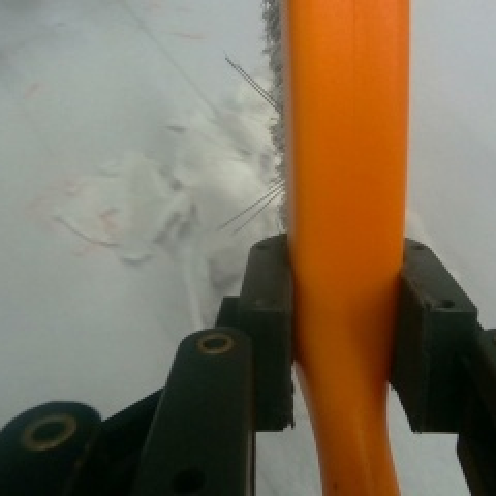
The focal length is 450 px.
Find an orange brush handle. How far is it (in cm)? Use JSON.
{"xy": [344, 36], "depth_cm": 7.9}
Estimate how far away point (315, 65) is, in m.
0.080
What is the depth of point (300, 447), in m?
0.196
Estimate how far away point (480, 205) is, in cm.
24.4
